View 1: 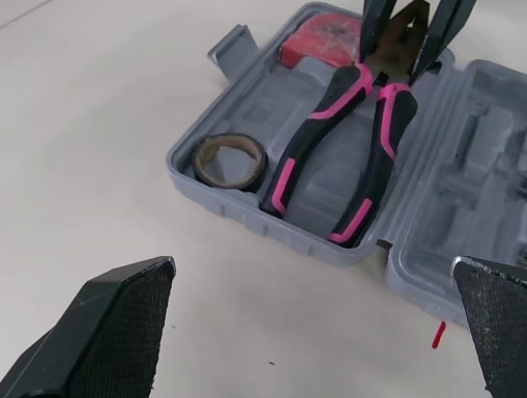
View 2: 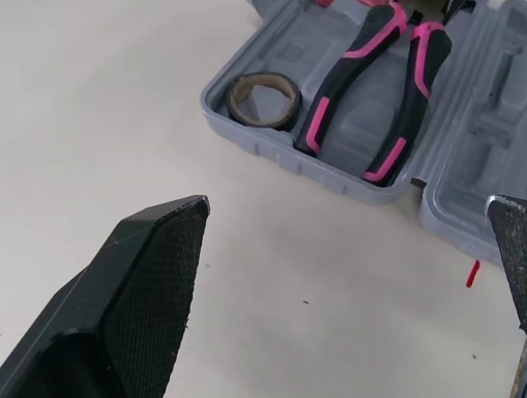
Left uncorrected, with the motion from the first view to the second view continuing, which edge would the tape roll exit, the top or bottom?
top

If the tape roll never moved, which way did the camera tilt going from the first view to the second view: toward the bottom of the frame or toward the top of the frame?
toward the bottom of the frame

